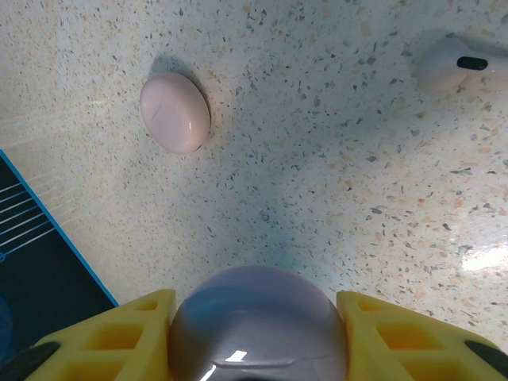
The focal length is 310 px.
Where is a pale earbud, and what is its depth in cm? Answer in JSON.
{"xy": [450, 59], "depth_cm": 9.3}
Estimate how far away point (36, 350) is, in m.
0.06
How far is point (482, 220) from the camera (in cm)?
12.1
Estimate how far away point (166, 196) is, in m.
0.26
